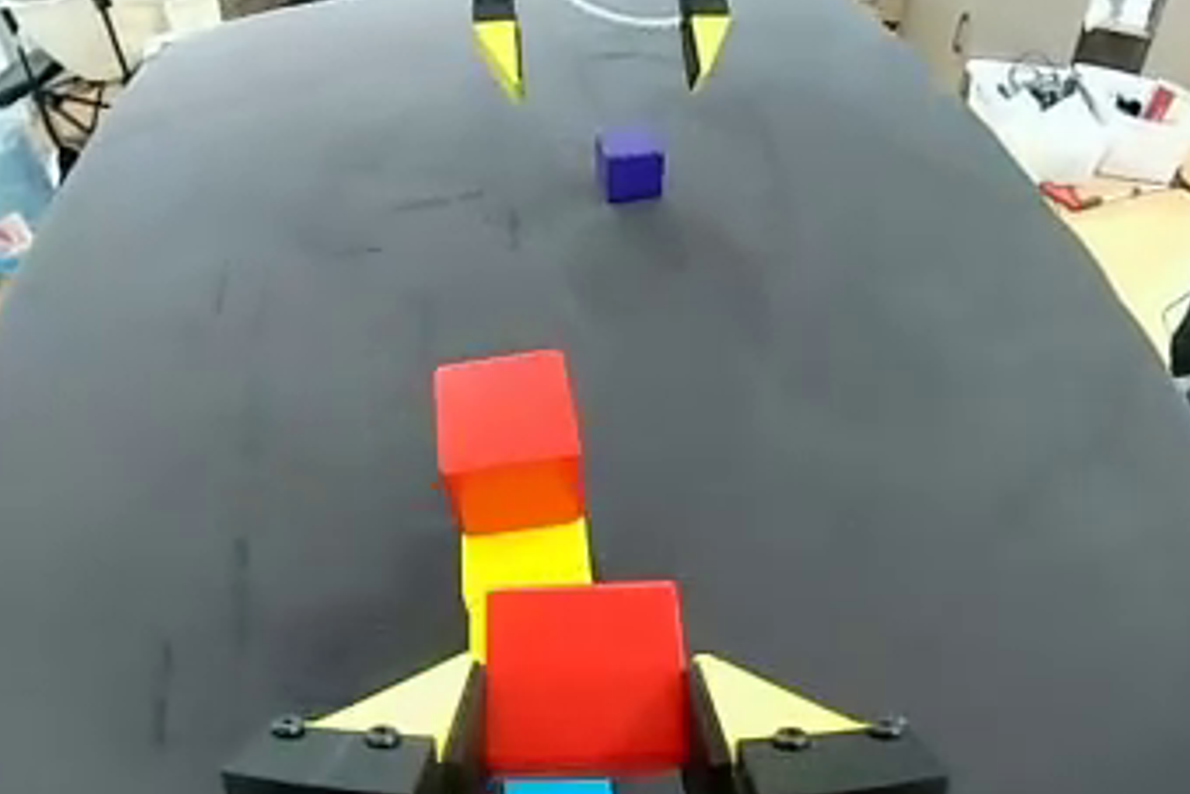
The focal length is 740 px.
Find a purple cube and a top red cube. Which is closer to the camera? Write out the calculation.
Purple cube: at (631, 159), depth: about 37.4 cm
Top red cube: at (505, 424), depth: about 15.9 cm
Depths: 15.9 < 37.4
Answer: top red cube
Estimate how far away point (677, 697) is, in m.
0.105
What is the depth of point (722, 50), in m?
0.513
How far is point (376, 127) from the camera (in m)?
0.458
